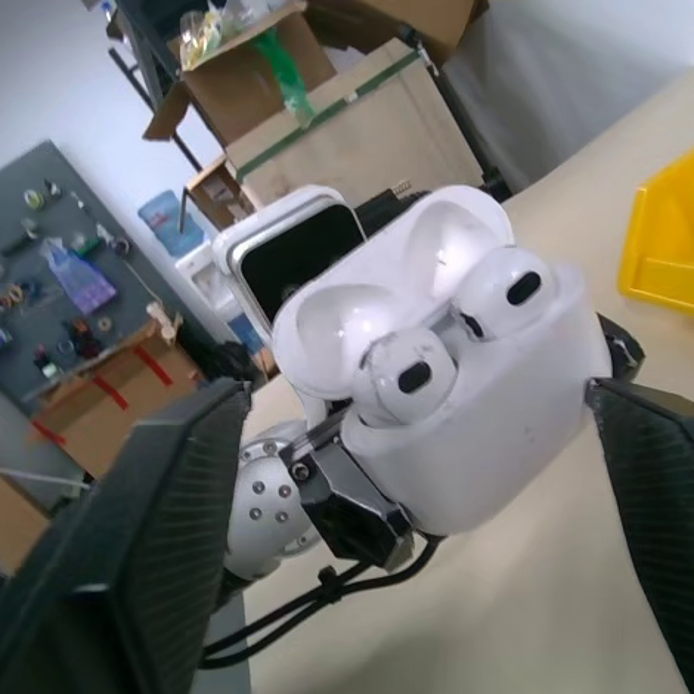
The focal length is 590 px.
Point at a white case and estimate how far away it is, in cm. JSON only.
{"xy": [495, 414], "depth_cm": 10.8}
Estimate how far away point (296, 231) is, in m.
0.20
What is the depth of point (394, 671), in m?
0.26
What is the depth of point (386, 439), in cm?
11.3
